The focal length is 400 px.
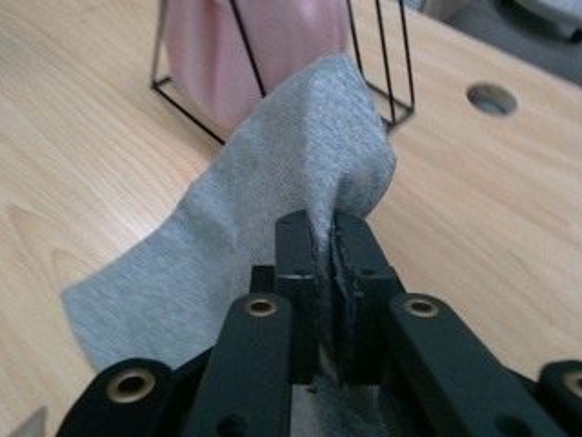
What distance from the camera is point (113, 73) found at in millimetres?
380

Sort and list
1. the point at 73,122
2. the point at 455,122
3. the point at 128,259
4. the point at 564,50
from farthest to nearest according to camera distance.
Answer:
the point at 564,50 > the point at 455,122 > the point at 73,122 > the point at 128,259

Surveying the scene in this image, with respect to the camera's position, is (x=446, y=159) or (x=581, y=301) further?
(x=446, y=159)

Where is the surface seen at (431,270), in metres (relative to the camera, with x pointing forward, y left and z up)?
(0.280, -0.099, -0.037)

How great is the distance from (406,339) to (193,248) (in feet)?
0.675

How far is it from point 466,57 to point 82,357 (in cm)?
45.1

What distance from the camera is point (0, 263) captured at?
262 millimetres

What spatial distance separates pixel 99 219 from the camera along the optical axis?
0.286 meters

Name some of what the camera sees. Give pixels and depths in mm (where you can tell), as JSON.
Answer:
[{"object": "grey cloth", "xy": [291, 155]}, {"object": "rack", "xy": [382, 73], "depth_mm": 405}]

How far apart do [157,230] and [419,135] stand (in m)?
0.239

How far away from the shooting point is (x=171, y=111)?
35.4 cm

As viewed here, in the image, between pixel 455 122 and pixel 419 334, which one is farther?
pixel 455 122

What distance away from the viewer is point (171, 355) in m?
0.226

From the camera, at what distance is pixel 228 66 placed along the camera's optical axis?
0.858ft

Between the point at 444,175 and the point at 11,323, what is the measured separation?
1.083ft

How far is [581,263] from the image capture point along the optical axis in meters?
0.291

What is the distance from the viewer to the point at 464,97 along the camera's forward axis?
391 mm

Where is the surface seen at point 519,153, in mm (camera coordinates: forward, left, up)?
(351, -202, 57)
